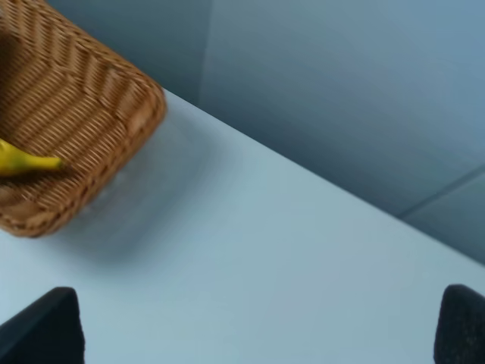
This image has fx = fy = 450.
Where is the banana left-right relative to the gripper fingers, and how far?
9.1 in left
How far is it, along the gripper's heading, from the fingertips to the banana?
13.6 in
